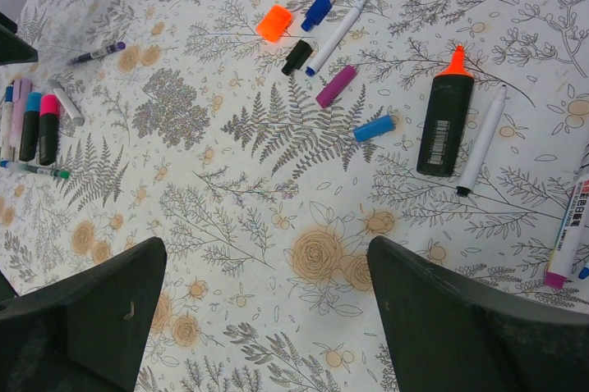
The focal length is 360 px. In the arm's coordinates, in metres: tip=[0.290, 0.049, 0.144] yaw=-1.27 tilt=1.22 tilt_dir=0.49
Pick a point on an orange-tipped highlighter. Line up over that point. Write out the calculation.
Orange-tipped highlighter: at (452, 85)
Going straight down, the gripper lands at: (350, 273)
Gap right in the image ≈ 0.087 m
Gap up in the image ≈ 0.127 m
Image right, in the arm's axes = (cos(yaw), sin(yaw)) = (cos(-1.27), sin(-1.27)) = (0.296, -0.955)
Image up, in the arm's axes = (-sin(yaw), cos(yaw)) = (0.955, 0.296)
Move = gap right × image right + gap up × image up = 0.087 × (0.296, -0.955) + 0.127 × (0.955, 0.296) = (0.147, -0.045) m
New position = tip + move = (0.290, 0.049) + (0.147, -0.045) = (0.437, 0.004) m
Distance to move = √(0.147² + (-0.045)²) = 0.154 m
Lined up already (within 0.02 m)? 0.154 ≥ 0.02, so no
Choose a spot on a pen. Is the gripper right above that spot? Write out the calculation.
Pen: at (478, 153)
Going straight down, the gripper lands at: (350, 273)
Gap right in the image ≈ 0.096 m
Gap up in the image ≈ 0.076 m
Image right, in the arm's axes = (cos(yaw), sin(yaw)) = (cos(-1.27), sin(-1.27)) = (0.296, -0.955)
Image up, in the arm's axes = (-sin(yaw), cos(yaw)) = (0.955, 0.296)
Move = gap right × image right + gap up × image up = 0.096 × (0.296, -0.955) + 0.076 × (0.955, 0.296) = (0.101, -0.069) m
New position = tip + move = (0.290, 0.049) + (0.101, -0.069) = (0.391, -0.020) m
Distance to move = √(0.101² + (-0.069)²) = 0.122 m
Lined up (within 0.02 m)? 0.122 ≥ 0.02, so no
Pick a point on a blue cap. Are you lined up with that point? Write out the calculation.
Blue cap: at (374, 129)
Going straight down, the gripper lands at: (350, 273)
Gap right in the image ≈ 0.028 m
Gap up in the image ≈ 0.111 m
Image right, in the arm's axes = (cos(yaw), sin(yaw)) = (cos(-1.27), sin(-1.27)) = (0.296, -0.955)
Image up, in the arm's axes = (-sin(yaw), cos(yaw)) = (0.955, 0.296)
Move = gap right × image right + gap up × image up = 0.028 × (0.296, -0.955) + 0.111 × (0.955, 0.296) = (0.114, 0.006) m
New position = tip + move = (0.290, 0.049) + (0.114, 0.006) = (0.404, 0.055) m
Distance to move = √(0.114² + 0.006²) = 0.114 m
Lined up (within 0.02 m)? 0.114 ≥ 0.02, so no
